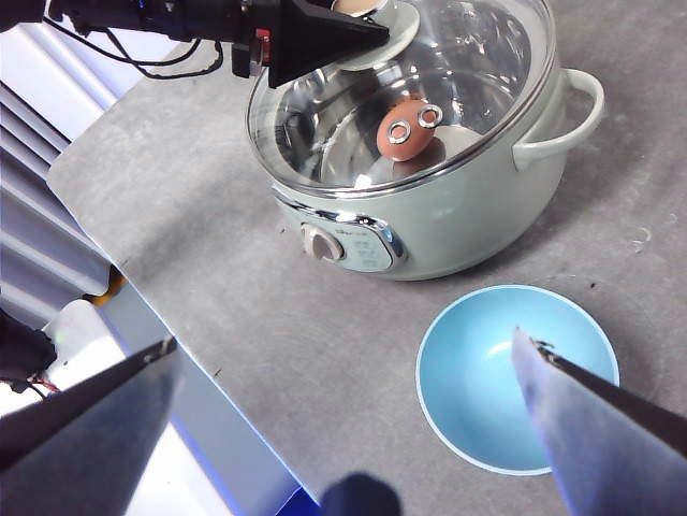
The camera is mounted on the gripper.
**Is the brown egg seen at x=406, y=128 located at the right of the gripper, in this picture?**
yes

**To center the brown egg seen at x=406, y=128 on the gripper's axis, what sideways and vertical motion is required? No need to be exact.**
right by 4 centimetres, up by 4 centimetres

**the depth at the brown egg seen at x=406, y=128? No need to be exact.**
about 31 centimetres

